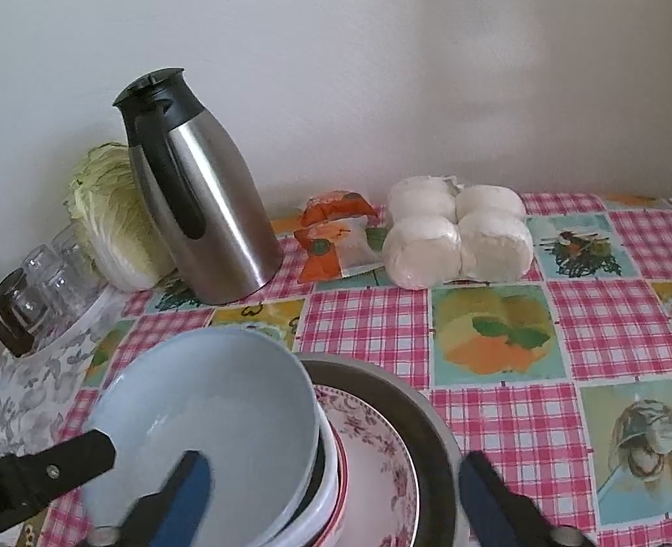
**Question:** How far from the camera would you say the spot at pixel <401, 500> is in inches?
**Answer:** approx. 7.8 inches

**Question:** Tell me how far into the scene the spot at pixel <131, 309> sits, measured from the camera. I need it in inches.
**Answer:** approx. 20.2 inches

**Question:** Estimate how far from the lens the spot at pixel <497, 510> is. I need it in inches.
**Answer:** approx. 2.9 inches

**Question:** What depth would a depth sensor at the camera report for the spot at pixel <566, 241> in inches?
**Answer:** approx. 16.0 inches

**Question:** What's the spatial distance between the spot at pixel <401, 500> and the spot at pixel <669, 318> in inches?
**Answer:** approx. 12.5 inches

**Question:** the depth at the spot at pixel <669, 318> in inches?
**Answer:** approx. 11.3 inches

